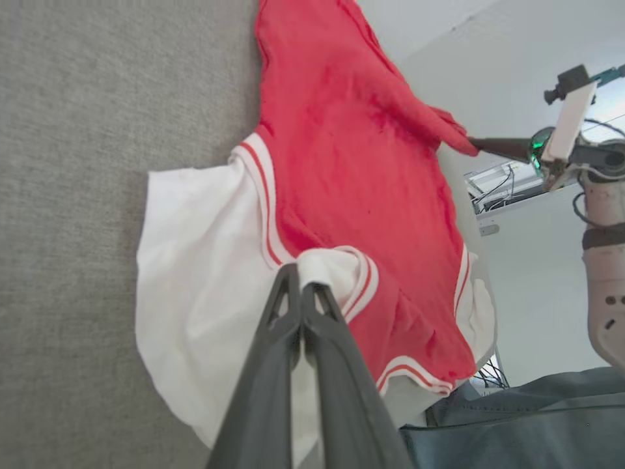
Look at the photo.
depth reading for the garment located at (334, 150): 0.239 m
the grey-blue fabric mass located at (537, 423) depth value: 0.487 m
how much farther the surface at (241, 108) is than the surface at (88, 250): 0.068 m
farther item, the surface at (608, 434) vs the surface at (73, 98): the surface at (608, 434)
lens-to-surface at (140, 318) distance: 0.117 m
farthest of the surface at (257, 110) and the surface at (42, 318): the surface at (257, 110)
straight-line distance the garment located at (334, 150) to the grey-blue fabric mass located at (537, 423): 0.555 m
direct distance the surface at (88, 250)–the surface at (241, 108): 0.109 m
